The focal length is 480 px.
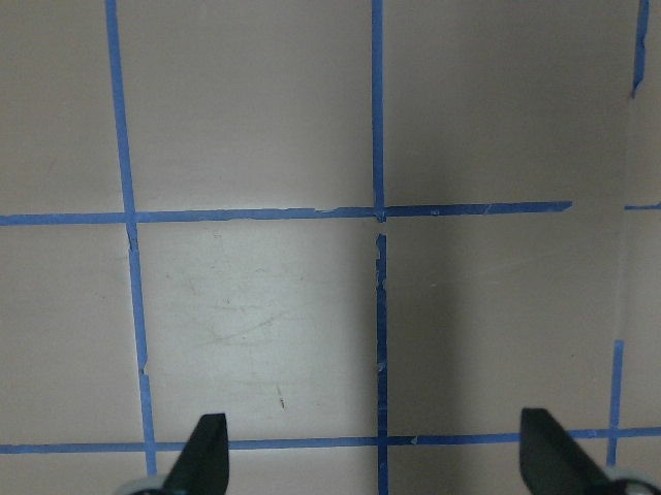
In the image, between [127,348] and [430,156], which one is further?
[127,348]

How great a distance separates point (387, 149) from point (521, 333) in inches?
9.02

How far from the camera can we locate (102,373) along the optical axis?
0.49m

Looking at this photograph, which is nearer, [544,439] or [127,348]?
[544,439]

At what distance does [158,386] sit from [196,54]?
32.6cm

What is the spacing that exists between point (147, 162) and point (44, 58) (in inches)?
4.95

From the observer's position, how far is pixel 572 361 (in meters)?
0.49

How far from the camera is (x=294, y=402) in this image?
498 mm

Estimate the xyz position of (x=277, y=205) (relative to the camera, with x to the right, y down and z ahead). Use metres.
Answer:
(-0.059, -0.039, 0.461)

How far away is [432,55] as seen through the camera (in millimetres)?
437

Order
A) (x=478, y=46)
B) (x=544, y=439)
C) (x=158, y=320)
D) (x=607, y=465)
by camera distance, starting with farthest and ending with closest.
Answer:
1. (x=607, y=465)
2. (x=158, y=320)
3. (x=478, y=46)
4. (x=544, y=439)

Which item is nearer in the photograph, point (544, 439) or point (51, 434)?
point (544, 439)

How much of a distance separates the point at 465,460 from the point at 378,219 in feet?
0.90

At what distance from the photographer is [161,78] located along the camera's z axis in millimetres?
437

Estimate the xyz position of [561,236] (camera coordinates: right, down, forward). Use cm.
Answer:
(21.7, -1.0, 47.0)

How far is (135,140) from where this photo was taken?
1.468 feet

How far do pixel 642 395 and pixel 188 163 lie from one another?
51.7cm

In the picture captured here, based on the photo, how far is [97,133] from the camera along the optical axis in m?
0.45

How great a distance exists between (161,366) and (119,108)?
0.25m

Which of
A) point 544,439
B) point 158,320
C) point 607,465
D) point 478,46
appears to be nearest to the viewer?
point 544,439

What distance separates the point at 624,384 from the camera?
19.66 inches

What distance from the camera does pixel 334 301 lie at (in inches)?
18.86

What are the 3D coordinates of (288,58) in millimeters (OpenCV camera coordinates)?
(-45, -170, 436)
